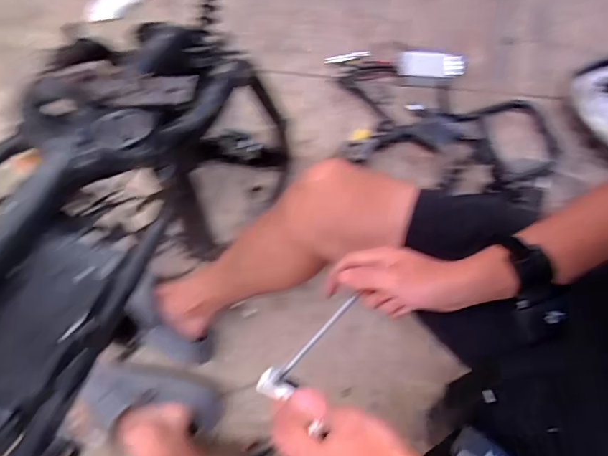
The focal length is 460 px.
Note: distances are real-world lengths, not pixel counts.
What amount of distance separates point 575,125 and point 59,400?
103.3 cm

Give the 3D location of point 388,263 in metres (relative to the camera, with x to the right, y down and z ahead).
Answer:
(0.083, 0.035, 0.454)

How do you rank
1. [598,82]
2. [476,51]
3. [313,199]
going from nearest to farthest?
1. [313,199]
2. [598,82]
3. [476,51]

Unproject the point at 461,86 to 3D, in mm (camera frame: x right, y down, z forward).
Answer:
(347, -312, 1022)

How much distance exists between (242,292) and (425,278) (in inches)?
12.61

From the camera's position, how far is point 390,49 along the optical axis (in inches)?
42.55

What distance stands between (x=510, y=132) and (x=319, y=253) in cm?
62.9

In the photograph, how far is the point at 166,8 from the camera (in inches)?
47.94

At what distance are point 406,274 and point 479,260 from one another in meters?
0.07

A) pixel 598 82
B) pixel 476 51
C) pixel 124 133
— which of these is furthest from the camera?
pixel 476 51

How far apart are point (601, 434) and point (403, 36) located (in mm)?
937

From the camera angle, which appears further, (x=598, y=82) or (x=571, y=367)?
(x=598, y=82)

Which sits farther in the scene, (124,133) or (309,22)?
(309,22)

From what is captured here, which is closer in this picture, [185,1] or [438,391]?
[438,391]

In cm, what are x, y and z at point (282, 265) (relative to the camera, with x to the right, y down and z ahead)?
(-2.8, 4.9, 60.2)

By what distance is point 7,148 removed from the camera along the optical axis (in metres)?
0.44

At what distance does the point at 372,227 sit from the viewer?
20.63 inches

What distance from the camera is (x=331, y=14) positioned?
1.16 m

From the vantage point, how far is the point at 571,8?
1.11 metres

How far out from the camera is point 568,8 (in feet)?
3.63

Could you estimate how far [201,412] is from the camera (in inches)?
29.84

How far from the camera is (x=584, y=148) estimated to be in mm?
940

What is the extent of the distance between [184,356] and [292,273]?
11.10 inches
